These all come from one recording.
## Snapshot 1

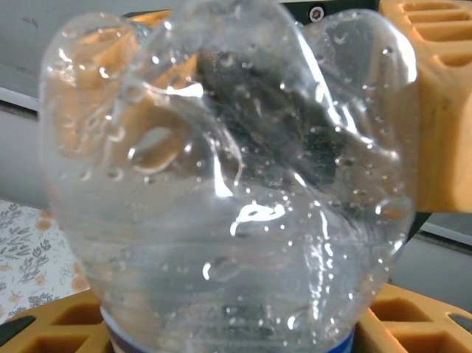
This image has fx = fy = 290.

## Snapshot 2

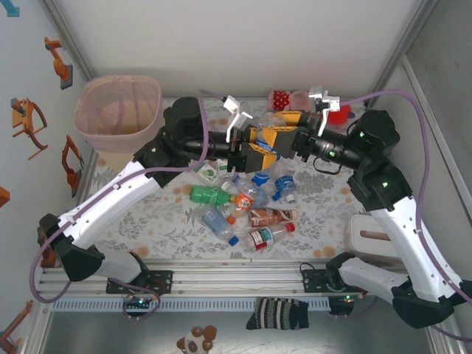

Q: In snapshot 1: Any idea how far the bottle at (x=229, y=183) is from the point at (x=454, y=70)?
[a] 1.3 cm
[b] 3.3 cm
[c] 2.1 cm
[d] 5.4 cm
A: [b]
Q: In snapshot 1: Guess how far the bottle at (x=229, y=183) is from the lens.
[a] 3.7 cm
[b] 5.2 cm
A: [a]
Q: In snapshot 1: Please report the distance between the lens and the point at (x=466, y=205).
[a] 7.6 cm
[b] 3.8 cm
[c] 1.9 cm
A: [b]
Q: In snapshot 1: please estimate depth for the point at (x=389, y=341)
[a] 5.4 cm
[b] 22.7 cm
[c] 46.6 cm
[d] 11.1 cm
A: [a]
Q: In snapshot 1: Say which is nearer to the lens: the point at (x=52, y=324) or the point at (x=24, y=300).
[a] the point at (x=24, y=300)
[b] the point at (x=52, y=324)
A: [b]
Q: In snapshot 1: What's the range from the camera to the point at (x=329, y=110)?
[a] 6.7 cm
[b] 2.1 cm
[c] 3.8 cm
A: [c]
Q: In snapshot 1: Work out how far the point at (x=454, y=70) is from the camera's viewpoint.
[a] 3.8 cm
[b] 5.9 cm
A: [a]
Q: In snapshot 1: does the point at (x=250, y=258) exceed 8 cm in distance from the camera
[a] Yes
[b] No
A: [b]
